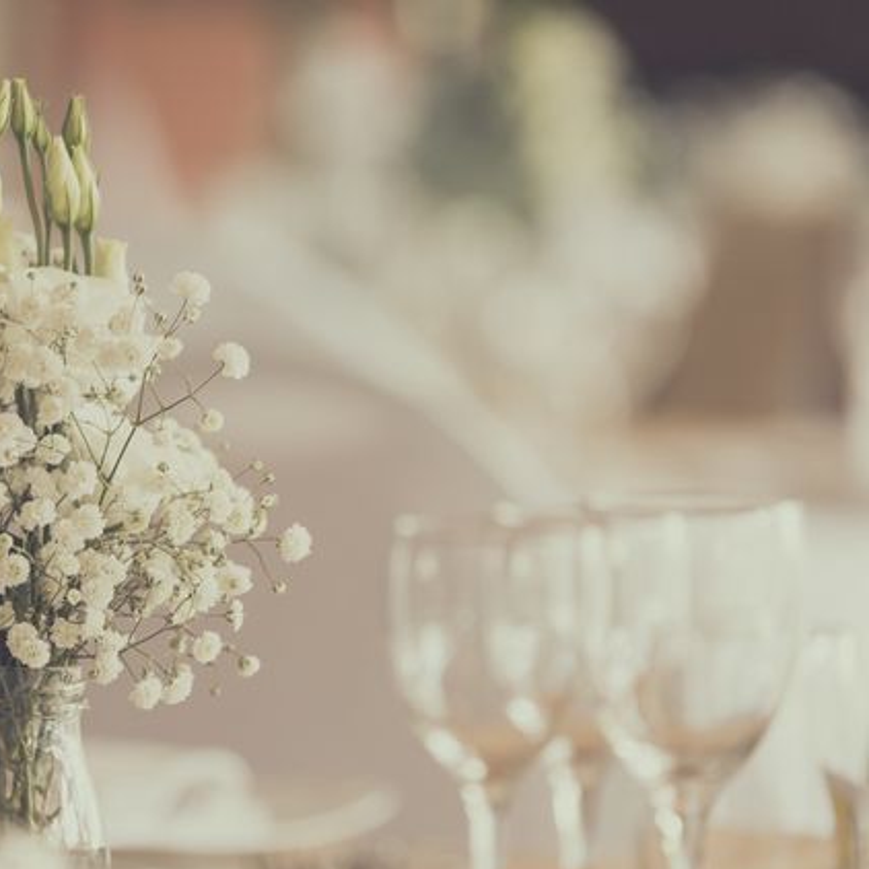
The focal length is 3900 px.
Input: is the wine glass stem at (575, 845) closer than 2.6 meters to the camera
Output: Yes
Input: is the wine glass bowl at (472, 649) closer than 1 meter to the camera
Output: No
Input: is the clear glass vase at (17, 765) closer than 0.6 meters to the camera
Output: No
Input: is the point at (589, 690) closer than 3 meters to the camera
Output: Yes
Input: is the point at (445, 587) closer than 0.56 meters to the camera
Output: No
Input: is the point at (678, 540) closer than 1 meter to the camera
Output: No
